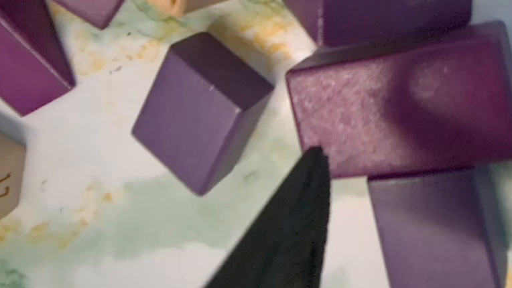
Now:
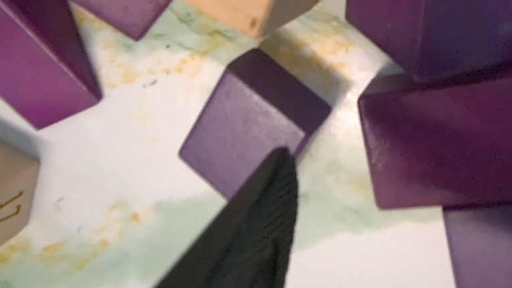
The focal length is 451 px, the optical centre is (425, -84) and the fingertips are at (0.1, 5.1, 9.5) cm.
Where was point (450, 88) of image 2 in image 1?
[367, 59]
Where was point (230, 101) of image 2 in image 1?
[176, 81]
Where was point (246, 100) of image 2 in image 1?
[191, 80]
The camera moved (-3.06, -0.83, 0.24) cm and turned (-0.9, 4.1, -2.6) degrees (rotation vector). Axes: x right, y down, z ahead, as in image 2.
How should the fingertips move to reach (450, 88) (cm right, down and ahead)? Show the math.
Match in image 1: (367, 59)
Lens distortion: small
Without the rotation = (367, 59) rotated by (0.9, -4.1, 2.6) degrees = (328, 49)
Parallax in x = 328 - 450 = -122 px
Pixels from centre = 328 - 425 = -97 px
Depth = (focal length * move right - pixels from centre * move ahead) / parallax = (451 * (-3.06) - (-97) * 0.24) / (-122) = (-1380.06 - (-23.28)) / (-122) = -1356.78 / (-122) = 11.1 cm
Right of the camera: about 0.6 cm
Down from the camera: about 4.0 cm
Offset = (right, down, depth) - fingertips = (0.6, 4.0, 11.1) - (0.1, 5.1, 9.5) = (0.5, -1.1, 1.6) cm
Between the fingers? no
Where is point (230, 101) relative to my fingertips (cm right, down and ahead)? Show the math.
Match in image 1: (176, 81)
Lens distortion: small
Without the rotation = (176, 81) rotated by (0.9, -4.1, 2.6) degrees = (126, 67)
Parallax in x = 126 - 230 = -104 px
Pixels from centre = 126 - 425 = -299 px
Depth = (focal length * move right - pixels from centre * move ahead) / parallax = (451 * (-3.06) - (-299) * 0.24) / (-104) = (-1380.06 - (-71.76)) / (-104) = -1308.3 / (-104) = 12.6 cm
Right of the camera: about -5.5 cm
Down from the camera: about 4.9 cm
Offset = (right, down, depth) - fingertips = (-5.5, 4.9, 12.6) - (0.1, 5.1, 9.5) = (-5.6, -0.2, 3.1) cm
Between the fingers? no
